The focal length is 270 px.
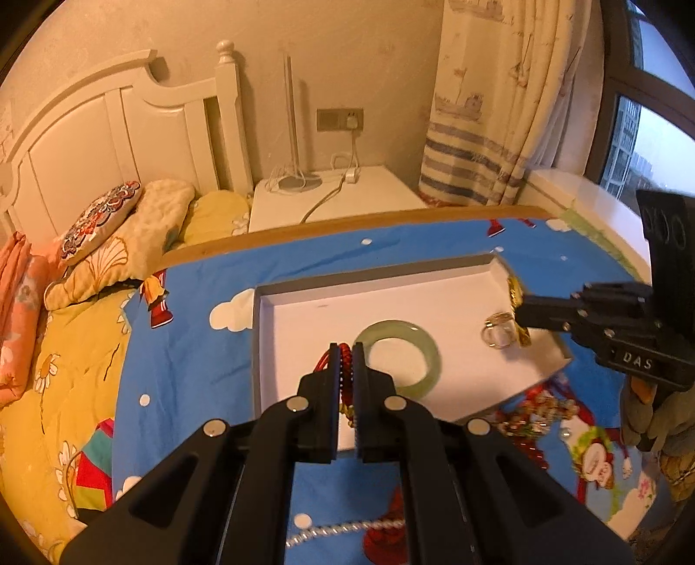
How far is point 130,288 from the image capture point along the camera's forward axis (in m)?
0.542

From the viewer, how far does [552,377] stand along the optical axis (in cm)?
19.7

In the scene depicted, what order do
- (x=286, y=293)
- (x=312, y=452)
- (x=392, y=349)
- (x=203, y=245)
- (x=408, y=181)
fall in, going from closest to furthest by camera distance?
1. (x=312, y=452)
2. (x=392, y=349)
3. (x=286, y=293)
4. (x=203, y=245)
5. (x=408, y=181)

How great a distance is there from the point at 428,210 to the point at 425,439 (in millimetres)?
433

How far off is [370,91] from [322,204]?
1.651 feet

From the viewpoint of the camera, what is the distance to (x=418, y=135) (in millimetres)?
951

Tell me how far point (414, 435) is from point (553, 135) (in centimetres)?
84.7

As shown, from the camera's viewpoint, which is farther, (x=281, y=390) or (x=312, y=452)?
(x=281, y=390)

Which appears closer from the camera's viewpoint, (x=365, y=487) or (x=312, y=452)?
(x=312, y=452)

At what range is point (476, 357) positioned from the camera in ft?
0.760

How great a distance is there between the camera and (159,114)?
1.981 ft

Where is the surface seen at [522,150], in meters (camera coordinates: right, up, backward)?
(0.418, 0.322, -0.475)

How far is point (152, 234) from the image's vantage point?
57.8 centimetres

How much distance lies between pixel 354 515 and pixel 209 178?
3.367 feet

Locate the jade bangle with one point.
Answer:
(398, 352)

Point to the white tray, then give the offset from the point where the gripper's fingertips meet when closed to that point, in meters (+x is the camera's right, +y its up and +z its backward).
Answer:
(303,299), offset (-0.045, 0.021, -0.152)

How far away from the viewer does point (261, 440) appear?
6.3 centimetres

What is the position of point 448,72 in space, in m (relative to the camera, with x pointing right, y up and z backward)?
(0.307, 0.641, -0.568)

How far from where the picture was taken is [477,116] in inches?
23.94
